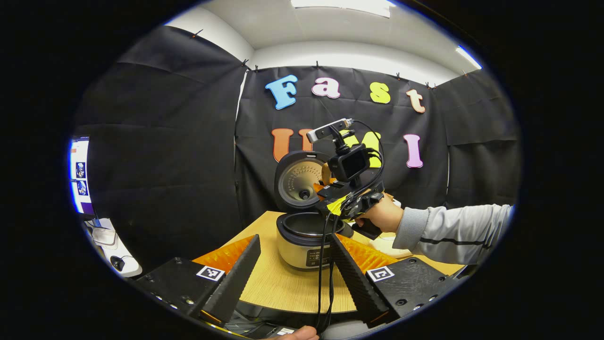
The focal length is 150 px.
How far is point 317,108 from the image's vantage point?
97.0cm

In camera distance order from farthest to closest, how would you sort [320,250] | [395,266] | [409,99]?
[409,99]
[320,250]
[395,266]

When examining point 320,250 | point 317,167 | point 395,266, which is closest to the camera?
point 395,266

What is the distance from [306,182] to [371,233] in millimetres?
284

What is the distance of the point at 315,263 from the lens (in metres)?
0.331

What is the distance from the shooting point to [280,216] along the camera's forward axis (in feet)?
1.575

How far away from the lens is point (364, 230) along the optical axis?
339mm

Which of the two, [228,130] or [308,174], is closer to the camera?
[308,174]

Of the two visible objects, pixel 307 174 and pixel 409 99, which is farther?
pixel 409 99

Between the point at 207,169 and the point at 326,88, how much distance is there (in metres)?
1.029

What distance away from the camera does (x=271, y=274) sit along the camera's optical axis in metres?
0.326

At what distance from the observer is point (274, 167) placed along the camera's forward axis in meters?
0.976

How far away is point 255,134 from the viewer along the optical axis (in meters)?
0.988

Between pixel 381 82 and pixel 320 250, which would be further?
pixel 381 82

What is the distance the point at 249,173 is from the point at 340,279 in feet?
2.946

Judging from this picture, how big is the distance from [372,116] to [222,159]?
107.7 centimetres

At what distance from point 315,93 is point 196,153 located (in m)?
0.911

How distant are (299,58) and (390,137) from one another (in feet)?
3.587

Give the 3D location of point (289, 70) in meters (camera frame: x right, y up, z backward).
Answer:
(-0.099, 0.924, -0.977)

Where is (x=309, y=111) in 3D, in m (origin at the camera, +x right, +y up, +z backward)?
(0.057, 0.466, -0.975)

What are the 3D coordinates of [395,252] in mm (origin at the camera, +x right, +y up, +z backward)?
(314, -312, -355)

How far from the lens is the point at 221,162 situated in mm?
869

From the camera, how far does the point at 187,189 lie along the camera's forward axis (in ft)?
2.123
